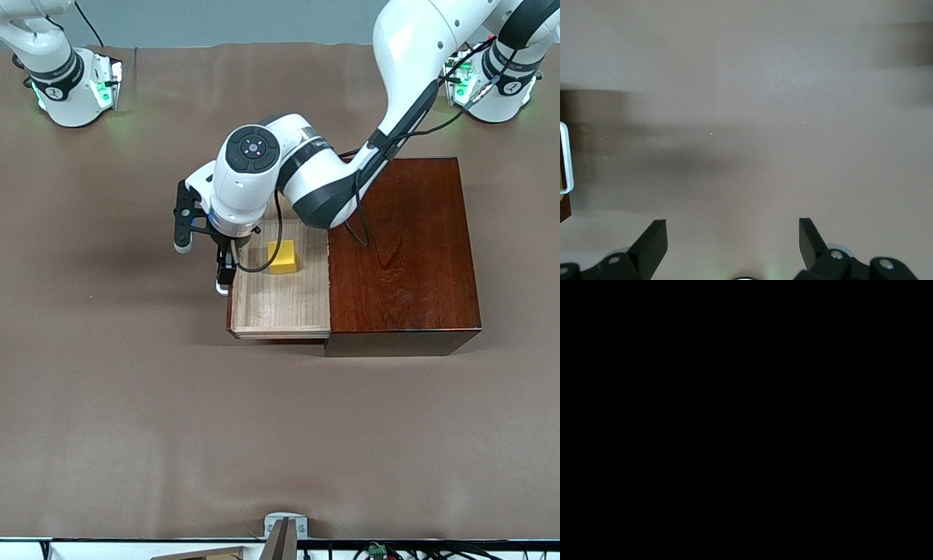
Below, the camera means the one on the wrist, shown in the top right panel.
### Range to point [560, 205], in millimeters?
594 mm

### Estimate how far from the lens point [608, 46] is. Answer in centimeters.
57.2 cm

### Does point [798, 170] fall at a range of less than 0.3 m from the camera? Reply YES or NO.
NO

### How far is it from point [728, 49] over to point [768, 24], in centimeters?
11.2 cm

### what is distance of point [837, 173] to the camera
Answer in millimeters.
608 mm

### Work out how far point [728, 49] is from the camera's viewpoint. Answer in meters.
0.559 m

